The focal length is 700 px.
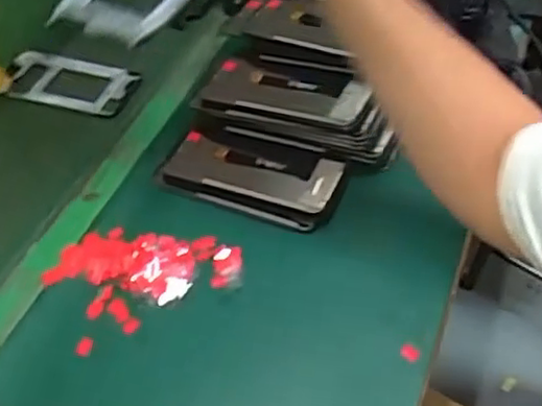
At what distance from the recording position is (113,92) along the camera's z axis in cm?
76.0

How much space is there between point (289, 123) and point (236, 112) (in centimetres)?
5.3

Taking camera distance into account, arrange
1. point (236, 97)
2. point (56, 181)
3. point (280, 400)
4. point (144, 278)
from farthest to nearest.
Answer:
point (56, 181), point (236, 97), point (144, 278), point (280, 400)

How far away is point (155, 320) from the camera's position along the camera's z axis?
55.4cm

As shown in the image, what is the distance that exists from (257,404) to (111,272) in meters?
0.165

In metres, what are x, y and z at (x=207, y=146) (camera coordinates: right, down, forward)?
(-0.059, -0.053, 0.649)

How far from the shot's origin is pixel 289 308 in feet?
1.833

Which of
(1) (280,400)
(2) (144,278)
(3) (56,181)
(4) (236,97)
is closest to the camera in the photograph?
(1) (280,400)

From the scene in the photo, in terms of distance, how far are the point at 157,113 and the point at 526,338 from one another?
3.049ft

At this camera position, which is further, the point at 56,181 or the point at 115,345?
the point at 56,181

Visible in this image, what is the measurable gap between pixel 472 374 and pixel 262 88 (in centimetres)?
90.4

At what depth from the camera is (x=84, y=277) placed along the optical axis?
1.920ft

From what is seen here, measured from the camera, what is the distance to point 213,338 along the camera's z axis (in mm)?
548

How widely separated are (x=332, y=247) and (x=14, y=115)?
40.1 centimetres

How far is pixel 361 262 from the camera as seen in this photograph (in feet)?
1.874

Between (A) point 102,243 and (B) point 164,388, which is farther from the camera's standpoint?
(A) point 102,243

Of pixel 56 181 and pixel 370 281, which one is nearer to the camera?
pixel 370 281

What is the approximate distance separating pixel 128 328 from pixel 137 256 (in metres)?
0.060

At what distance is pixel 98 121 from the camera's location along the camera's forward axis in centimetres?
73.5

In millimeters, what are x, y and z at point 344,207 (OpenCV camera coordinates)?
(61, 3, 595)

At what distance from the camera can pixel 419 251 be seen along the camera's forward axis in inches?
22.36

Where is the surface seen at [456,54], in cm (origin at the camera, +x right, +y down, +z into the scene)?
(13.0, -10.4, 49.1)

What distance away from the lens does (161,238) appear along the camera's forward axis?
581 millimetres
